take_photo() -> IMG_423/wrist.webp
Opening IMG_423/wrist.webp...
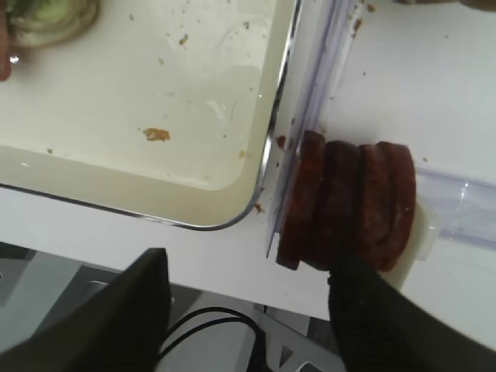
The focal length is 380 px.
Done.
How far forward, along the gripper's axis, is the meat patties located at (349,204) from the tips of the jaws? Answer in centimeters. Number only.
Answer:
2.7
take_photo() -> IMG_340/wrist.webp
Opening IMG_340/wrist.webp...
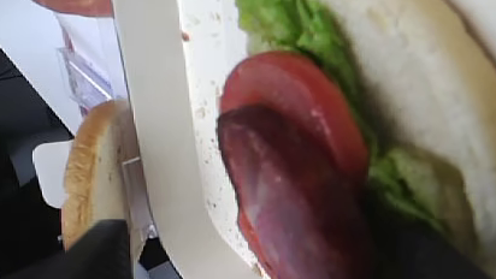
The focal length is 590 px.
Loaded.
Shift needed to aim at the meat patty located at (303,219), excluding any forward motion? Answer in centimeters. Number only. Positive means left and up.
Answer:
[-0.8, +0.8]
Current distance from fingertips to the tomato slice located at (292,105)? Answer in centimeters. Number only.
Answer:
3.4
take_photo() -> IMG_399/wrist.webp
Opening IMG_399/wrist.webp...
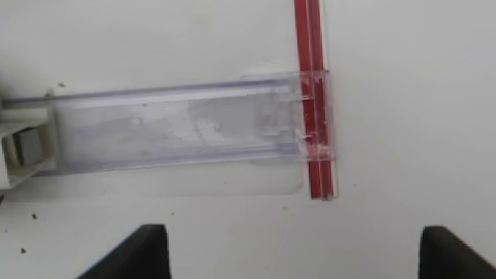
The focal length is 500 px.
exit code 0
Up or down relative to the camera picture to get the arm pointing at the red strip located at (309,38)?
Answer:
up
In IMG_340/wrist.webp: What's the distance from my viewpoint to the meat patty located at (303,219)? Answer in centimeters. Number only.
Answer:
12.1
